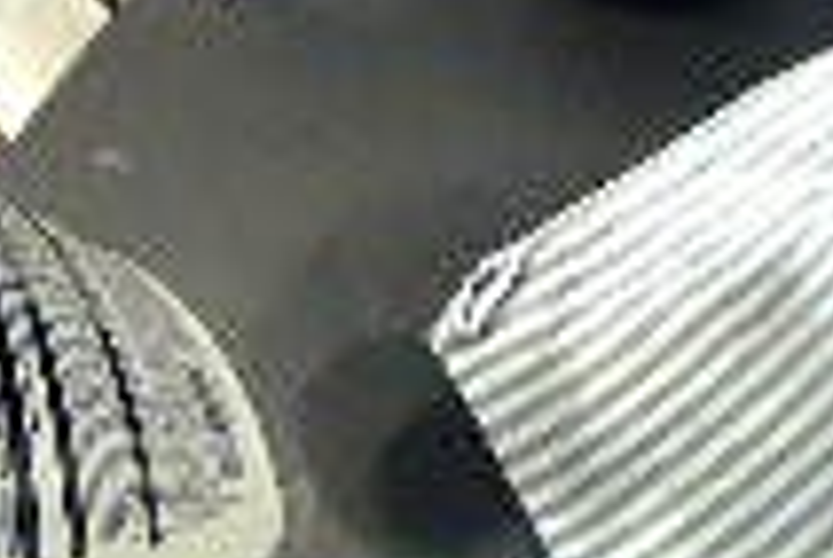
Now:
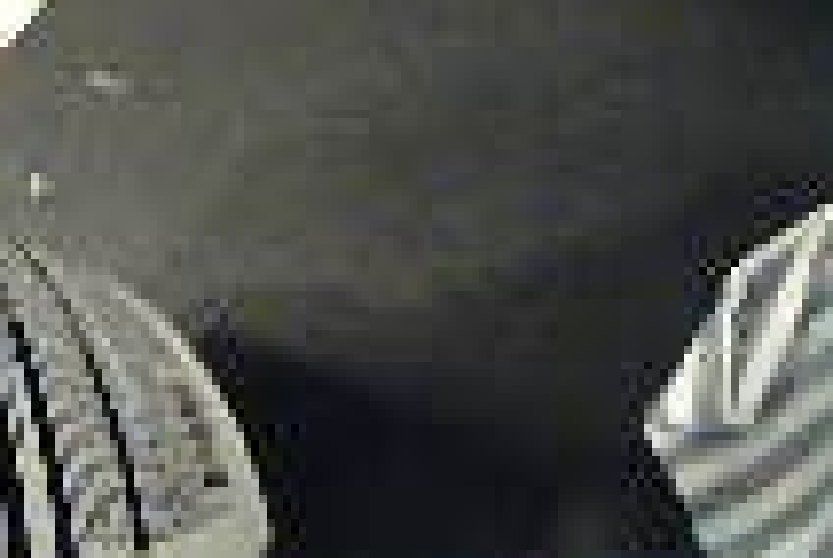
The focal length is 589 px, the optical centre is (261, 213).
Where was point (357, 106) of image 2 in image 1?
[287, 178]
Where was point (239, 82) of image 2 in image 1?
[211, 162]
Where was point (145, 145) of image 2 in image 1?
[148, 206]
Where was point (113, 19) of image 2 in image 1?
[114, 111]
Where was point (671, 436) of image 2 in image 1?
[441, 343]
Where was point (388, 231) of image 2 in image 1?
[306, 255]
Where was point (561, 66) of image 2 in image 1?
[410, 149]
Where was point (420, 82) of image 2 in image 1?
[326, 162]
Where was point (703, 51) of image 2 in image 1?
[498, 134]
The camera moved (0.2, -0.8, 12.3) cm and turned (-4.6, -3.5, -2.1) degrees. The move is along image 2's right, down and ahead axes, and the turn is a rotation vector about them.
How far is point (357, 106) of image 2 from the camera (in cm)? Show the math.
Match in image 1: (287, 178)
Lens distortion: small
With the camera's turn undone = (287, 178) rotated by (4.6, 3.5, 2.1) degrees = (326, 132)
Parallax in x = 326 - 357 = -31 px
Pixels from centre = 326 - 261 = 65 px
Depth = (focal length * move right - pixels from centre * move ahead) / parallax = (589 * 0.2 - 65 * 12.3) / (-31) = (117.8 - 799.5) / (-31) = -681.7 / (-31) = 22.0 cm
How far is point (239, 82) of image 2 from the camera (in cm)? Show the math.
Match in image 1: (211, 162)
Lens distortion: small
With the camera's turn undone = (211, 162) rotated by (4.6, 3.5, 2.1) degrees = (250, 113)
Parallax in y = 113 - 82 = 31 px
Pixels from centre = 113 - 213 = -100 px
Depth = (focal length * move down - pixels from centre * move ahead) / parallax = (589 * (-0.8) - (-100) * 12.3) / 31 = (-471.2 - (-1230)) / 31 = 758.8 / 31 = 24.5 cm
